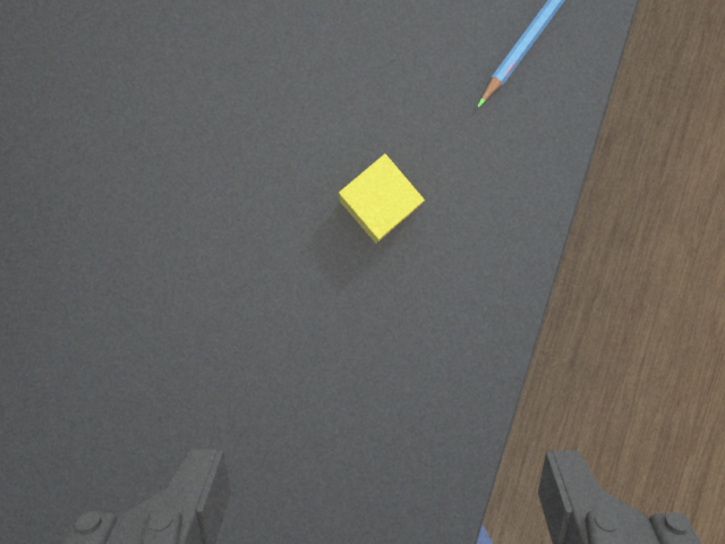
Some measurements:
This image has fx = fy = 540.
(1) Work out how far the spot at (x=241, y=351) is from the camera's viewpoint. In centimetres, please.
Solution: 26.7 cm
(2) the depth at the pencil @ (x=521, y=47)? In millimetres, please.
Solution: 265 mm
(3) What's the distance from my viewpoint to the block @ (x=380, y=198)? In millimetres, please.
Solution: 242 mm
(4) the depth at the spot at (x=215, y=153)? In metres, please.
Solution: 0.268 m
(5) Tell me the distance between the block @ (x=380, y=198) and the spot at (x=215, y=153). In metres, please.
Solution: 0.087 m
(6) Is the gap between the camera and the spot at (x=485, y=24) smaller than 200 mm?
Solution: no
